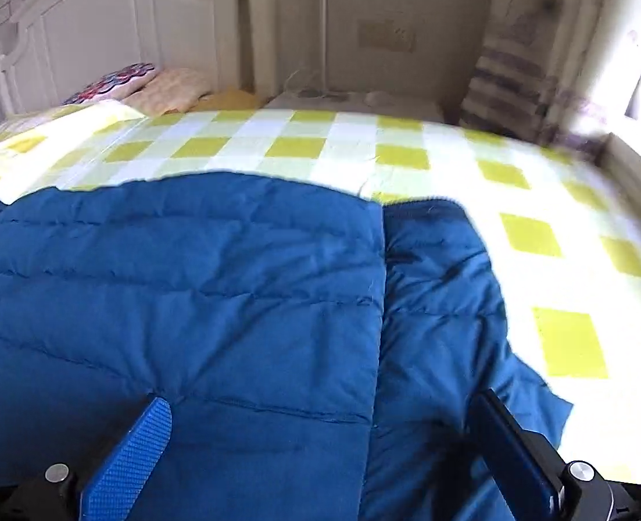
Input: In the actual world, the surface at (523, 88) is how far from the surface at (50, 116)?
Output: 930 millimeters
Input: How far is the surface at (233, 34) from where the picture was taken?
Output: 975 millimeters
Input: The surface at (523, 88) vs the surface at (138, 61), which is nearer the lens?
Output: the surface at (523, 88)
